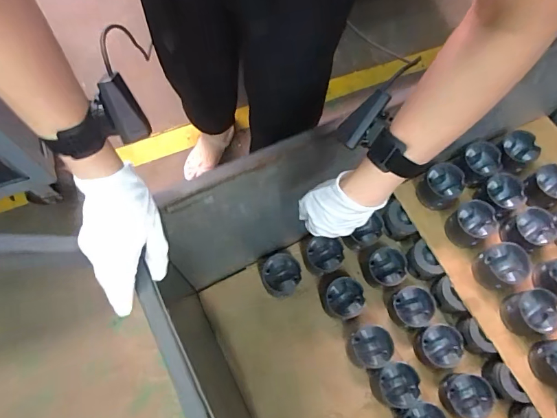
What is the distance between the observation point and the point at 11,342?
3.394 feet

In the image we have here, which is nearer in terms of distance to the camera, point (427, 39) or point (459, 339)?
point (459, 339)

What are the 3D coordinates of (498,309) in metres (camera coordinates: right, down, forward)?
(0.477, 0.218, 0.867)

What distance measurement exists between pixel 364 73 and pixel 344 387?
1.061m

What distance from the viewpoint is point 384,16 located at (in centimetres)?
156.4

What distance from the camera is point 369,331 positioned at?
86.0 cm

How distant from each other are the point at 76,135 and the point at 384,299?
762mm

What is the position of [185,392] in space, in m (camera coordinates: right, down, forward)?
(-0.104, 0.207, 0.449)

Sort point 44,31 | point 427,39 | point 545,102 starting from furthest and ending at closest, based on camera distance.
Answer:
point 427,39, point 545,102, point 44,31

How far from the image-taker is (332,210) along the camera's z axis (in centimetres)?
46.7

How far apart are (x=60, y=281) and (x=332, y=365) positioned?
76.7 centimetres

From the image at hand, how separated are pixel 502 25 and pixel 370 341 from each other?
0.721 m

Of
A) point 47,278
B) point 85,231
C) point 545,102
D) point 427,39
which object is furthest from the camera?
point 427,39

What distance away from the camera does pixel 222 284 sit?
942 mm

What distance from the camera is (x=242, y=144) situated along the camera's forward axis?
1.315 metres

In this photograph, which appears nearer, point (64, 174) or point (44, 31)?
point (44, 31)

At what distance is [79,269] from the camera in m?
1.113

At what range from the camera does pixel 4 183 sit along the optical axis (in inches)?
36.73

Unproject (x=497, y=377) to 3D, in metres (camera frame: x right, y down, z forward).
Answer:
(0.457, 0.352, 0.833)

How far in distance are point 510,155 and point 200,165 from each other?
0.849 metres

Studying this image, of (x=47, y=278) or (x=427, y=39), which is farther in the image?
(x=427, y=39)

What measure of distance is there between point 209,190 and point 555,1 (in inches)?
16.36

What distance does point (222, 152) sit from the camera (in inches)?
49.31
